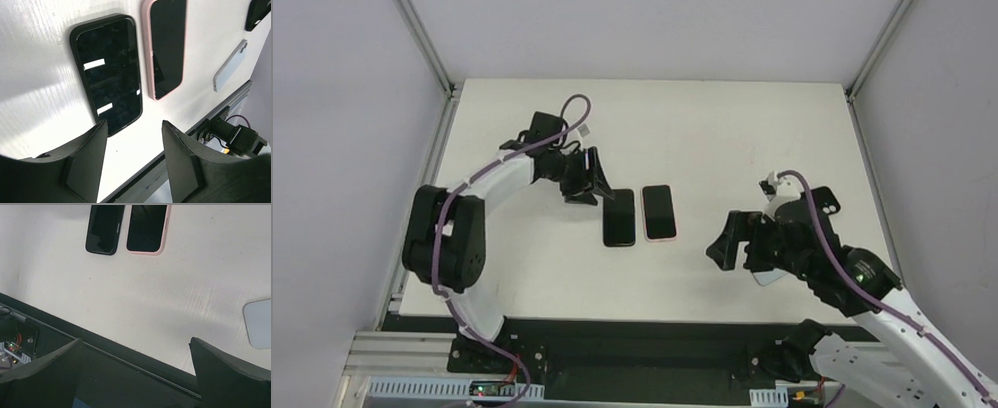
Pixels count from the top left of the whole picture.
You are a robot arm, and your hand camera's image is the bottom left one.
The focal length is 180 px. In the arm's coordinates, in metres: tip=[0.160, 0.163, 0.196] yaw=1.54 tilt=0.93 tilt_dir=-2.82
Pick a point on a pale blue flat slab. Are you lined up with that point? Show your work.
Pale blue flat slab: pixel (269, 329)
Spot straight below the gripper: (183, 326)
Offset right in the image ≈ 0.125 m
Offset up in the image ≈ 0.000 m
Image right, in the arm's axes = (cos(yaw), sin(yaw)) = (cos(1.54), sin(1.54)) = (0.031, 1.000)
Image up, in the arm's axes = (-sin(yaw), cos(yaw)) = (-1.000, 0.031)
Move = offset right · image right + offset up · image up = 0.125 · (0.031, 1.000) + 0.000 · (-1.000, 0.031) = (0.004, 0.125) m
New position = tip + move = (0.160, 0.163) + (0.004, 0.125) = (0.164, 0.288) m
Length of the move = √(0.004² + 0.125²) = 0.125 m
Lined up (within 0.02 m)? 0.125 ≥ 0.02, so no
